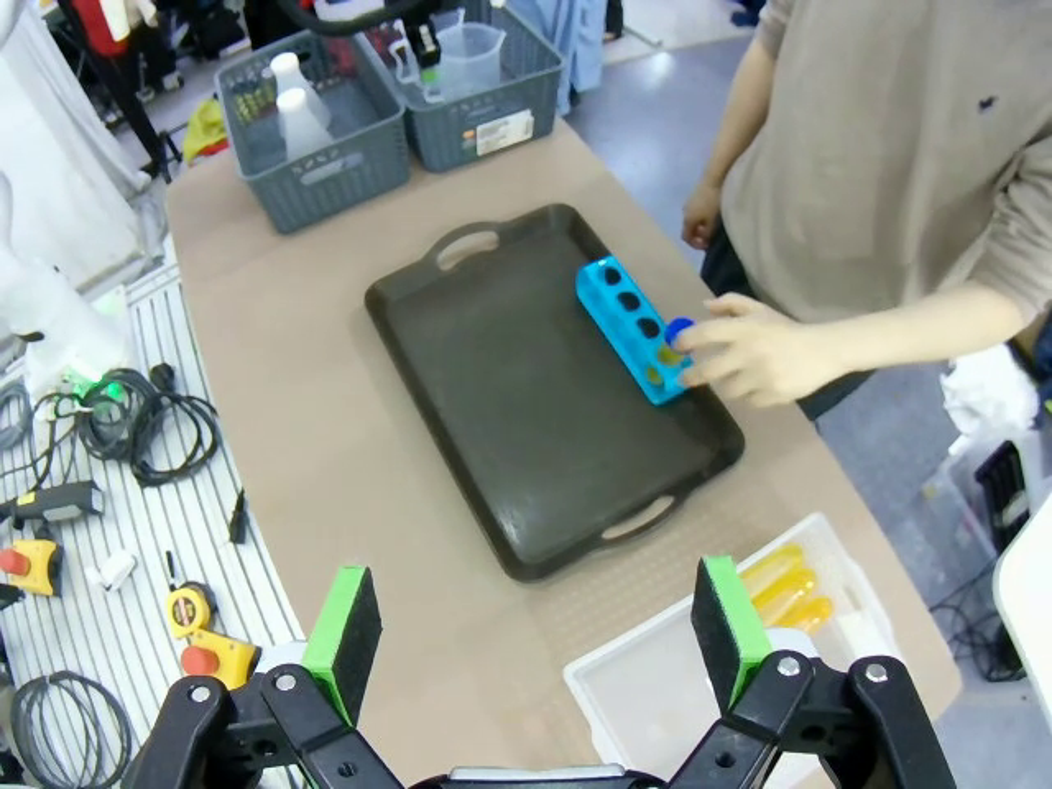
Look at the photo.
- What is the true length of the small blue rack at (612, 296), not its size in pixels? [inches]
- Around 6.8 in long.
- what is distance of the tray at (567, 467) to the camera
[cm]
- 61.8 cm.
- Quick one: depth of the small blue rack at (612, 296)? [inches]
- Estimated at 24.9 in.
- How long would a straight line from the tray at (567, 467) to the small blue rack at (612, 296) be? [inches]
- roughly 7.4 in
